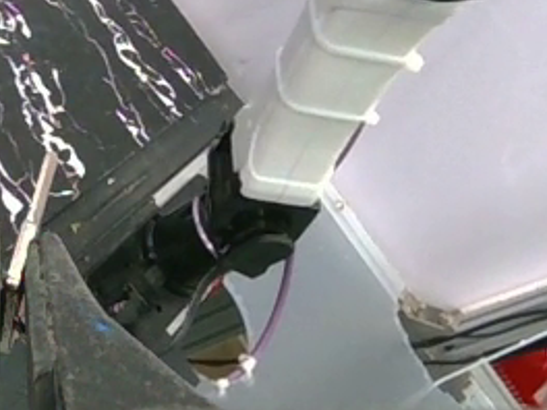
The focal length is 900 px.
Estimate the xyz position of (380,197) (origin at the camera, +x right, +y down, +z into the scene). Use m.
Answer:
(0.100, -0.009, 0.962)

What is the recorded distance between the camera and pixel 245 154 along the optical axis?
579 mm

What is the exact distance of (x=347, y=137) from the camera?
0.559 metres

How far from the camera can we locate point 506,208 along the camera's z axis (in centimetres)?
92.2

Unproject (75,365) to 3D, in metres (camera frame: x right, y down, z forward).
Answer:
(-0.019, 0.016, 0.086)

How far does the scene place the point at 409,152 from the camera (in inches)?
36.60

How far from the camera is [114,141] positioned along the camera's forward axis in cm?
73.3

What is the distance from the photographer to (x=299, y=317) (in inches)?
32.43

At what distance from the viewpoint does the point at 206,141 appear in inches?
32.84

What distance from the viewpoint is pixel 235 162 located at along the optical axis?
59.9 centimetres

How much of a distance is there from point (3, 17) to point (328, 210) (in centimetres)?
39.4

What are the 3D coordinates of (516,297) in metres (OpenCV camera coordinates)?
(0.216, 0.083, 0.933)

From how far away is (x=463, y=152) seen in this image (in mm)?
911

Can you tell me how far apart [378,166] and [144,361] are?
2.852 feet
